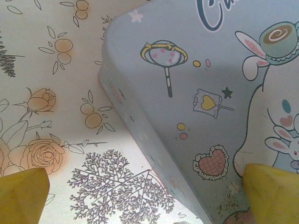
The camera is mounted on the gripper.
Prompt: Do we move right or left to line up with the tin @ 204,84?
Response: Going by the photo, right.

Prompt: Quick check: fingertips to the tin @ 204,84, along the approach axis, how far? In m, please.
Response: 0.018 meters along the approach axis.

